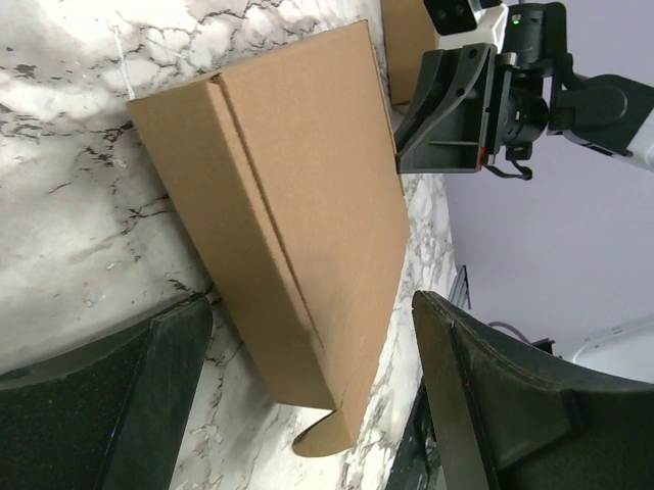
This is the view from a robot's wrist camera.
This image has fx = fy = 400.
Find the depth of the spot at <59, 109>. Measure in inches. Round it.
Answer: 4 inches
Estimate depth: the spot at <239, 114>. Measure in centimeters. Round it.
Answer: 12 centimeters
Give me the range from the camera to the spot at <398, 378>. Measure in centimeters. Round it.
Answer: 37 centimeters
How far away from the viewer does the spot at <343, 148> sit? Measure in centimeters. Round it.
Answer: 20 centimeters
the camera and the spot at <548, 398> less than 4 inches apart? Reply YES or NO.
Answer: YES
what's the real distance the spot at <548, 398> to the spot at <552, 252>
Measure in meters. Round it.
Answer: 0.71 meters
